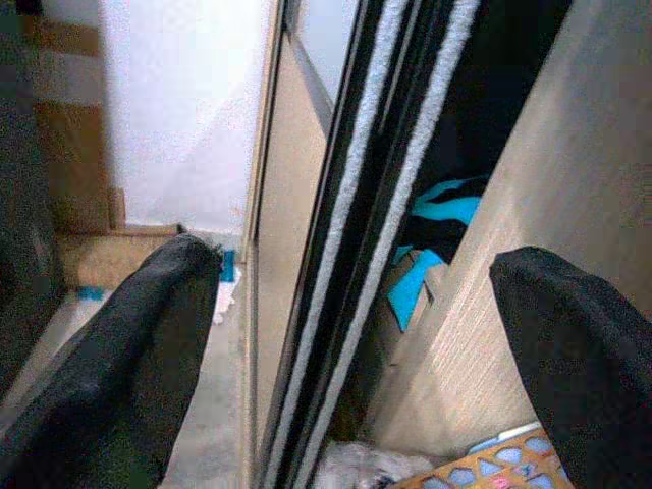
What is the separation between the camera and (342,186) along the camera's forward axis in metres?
0.288

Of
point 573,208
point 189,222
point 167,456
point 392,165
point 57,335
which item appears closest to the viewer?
point 167,456

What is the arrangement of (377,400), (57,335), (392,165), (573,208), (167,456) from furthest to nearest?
1. (57,335)
2. (377,400)
3. (573,208)
4. (392,165)
5. (167,456)

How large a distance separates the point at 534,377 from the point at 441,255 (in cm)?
36.1

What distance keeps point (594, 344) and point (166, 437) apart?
7.2 cm

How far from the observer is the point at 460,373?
44.8 cm

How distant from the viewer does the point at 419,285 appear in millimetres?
438

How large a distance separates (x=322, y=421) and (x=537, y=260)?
1.244 ft

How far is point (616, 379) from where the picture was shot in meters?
0.061

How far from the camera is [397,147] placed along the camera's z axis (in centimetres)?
25.8

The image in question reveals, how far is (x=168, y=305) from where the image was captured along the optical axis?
69 millimetres

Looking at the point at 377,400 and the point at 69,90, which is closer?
the point at 377,400

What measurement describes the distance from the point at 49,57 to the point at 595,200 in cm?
106.0

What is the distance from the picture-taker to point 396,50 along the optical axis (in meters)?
0.230

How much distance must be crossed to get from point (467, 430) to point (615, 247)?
0.282 meters

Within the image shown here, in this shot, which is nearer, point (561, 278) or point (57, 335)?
point (561, 278)

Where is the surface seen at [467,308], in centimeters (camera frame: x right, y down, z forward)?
(13.3, 6.5, 39.1)

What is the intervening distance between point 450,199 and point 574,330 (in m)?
0.446

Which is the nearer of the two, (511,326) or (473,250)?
(511,326)

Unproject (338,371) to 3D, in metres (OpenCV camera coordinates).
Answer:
(0.011, 0.120, 0.378)

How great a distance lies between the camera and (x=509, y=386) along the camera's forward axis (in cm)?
47.7

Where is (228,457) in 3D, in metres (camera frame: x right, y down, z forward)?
(-0.185, 0.414, 0.783)

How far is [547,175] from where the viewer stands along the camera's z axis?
32.6cm
